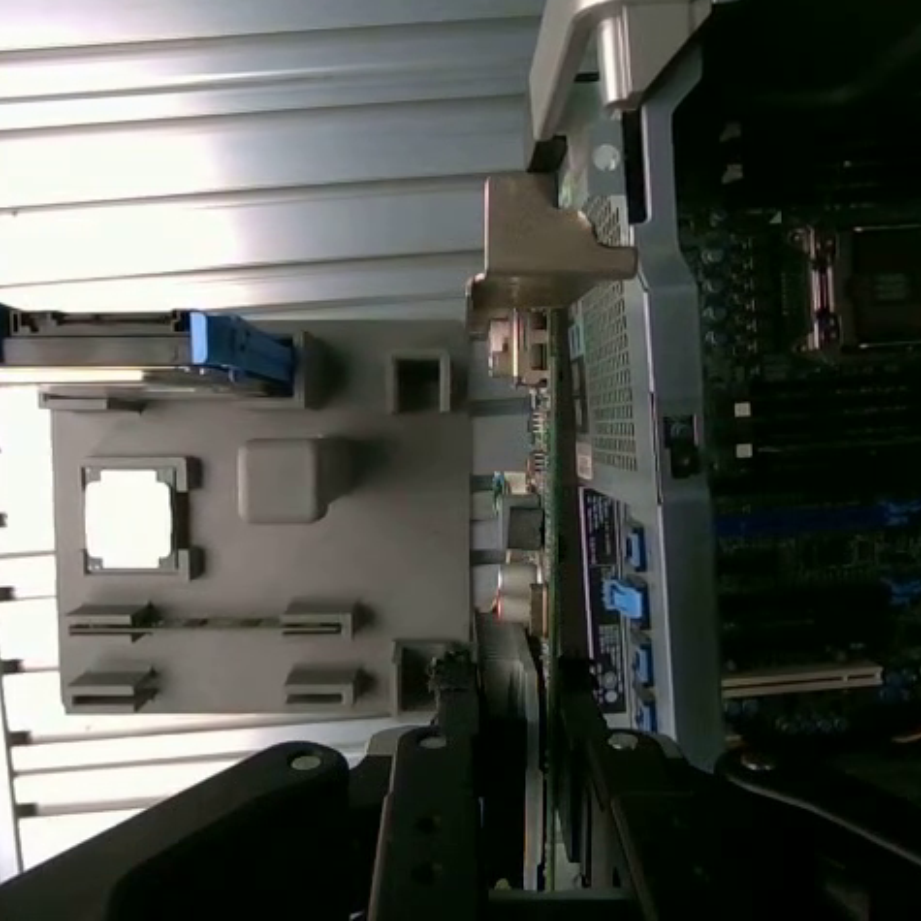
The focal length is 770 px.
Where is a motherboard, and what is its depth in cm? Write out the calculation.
Position in the image: (892, 262)
Edges: (885, 108), (896, 737)
Size in the image = √((896 - 885)² + (737 - 108)²) = 629 px
True size ≈ 32.0 cm
Depth = focal length × true size / size in the image = 770 × 32.0 / 629 = 39.2 cm
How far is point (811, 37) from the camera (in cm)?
31.9
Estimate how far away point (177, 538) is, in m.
0.39
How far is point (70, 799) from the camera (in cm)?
41.7
